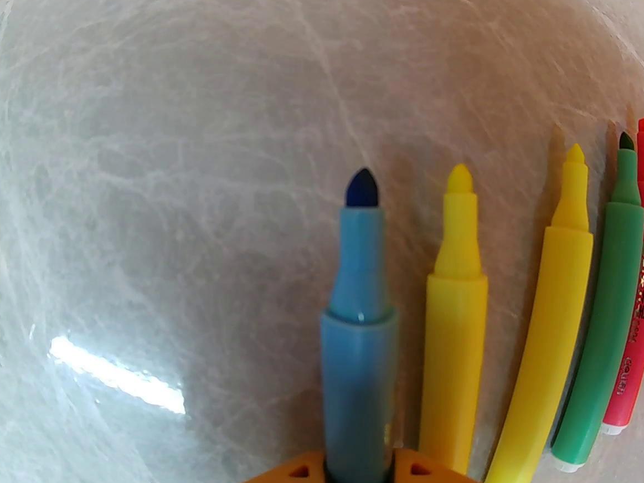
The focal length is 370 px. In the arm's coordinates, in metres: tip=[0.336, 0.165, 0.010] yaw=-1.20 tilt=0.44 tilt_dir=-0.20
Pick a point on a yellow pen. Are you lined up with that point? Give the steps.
Yellow pen: pixel (564, 268)
Spot straight below the gripper: (359, 455)
Error right in the image ~ 0.055 m
Error up in the image ~ 0.050 m
Image right, in the arm's axes = (cos(yaw), sin(yaw)) = (cos(-1.20), sin(-1.20)) = (0.362, -0.932)
Image up, in the arm's axes = (-sin(yaw), cos(yaw)) = (0.932, 0.362)
Move = error right * image right + error up * image up = 0.055 * (0.362, -0.932) + 0.050 * (0.932, 0.362) = (0.067, -0.033) m
New position = tip + move = (0.336, 0.165) + (0.067, -0.033) = (0.403, 0.132) m
Length of the move = sqrt(0.067**2 + (-0.033)**2) = 0.075 m
Lined up (within 0.02 m)? 0.075 >= 0.02, so no
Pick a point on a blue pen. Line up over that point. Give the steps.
Blue pen: pixel (360, 319)
Spot straight below the gripper: (359, 455)
Error right in the image ~ -0.006 m
Error up in the image ~ 0.043 m
Image right, in the arm's axes = (cos(yaw), sin(yaw)) = (cos(-1.20), sin(-1.20)) = (0.362, -0.932)
Image up, in the arm's axes = (-sin(yaw), cos(yaw)) = (0.932, 0.362)
Move = error right * image right + error up * image up = -0.006 * (0.362, -0.932) + 0.043 * (0.932, 0.362) = (0.038, 0.021) m
New position = tip + move = (0.336, 0.165) + (0.038, 0.021) = (0.374, 0.186) m
Length of the move = sqrt(0.038**2 + 0.021**2) = 0.043 m
Lined up before moving (within 0.02 m)? 0.043 >= 0.02, so no
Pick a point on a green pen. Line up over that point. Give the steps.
Green pen: pixel (618, 274)
Spot straight below the gripper: (359, 455)
Error right in the image ~ 0.083 m
Error up in the image ~ 0.047 m
Image right, in the arm's axes = (cos(yaw), sin(yaw)) = (cos(-1.20), sin(-1.20)) = (0.362, -0.932)
Image up, in the arm's axes = (-sin(yaw), cos(yaw)) = (0.932, 0.362)
Move = error right * image right + error up * image up = 0.083 * (0.362, -0.932) + 0.047 * (0.932, 0.362) = (0.074, -0.060) m
New position = tip + move = (0.336, 0.165) + (0.074, -0.060) = (0.410, 0.105) m
Length of the move = sqrt(0.074**2 + (-0.060)**2) = 0.095 m
Lined up before moving (within 0.02 m)? 0.095 >= 0.02, so no
